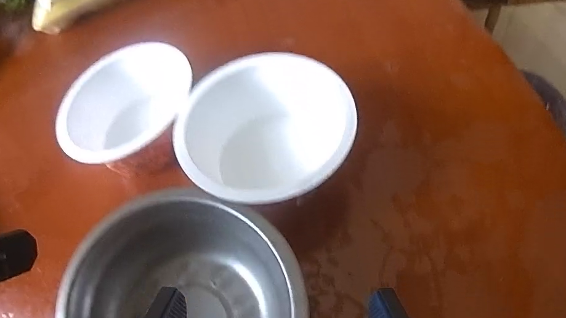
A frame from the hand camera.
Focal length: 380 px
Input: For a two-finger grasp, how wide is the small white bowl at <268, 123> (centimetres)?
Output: about 10.8 cm
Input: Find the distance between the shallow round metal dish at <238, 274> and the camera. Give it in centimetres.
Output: about 22.9 cm
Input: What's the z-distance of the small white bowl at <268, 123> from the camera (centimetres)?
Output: about 27.1 cm
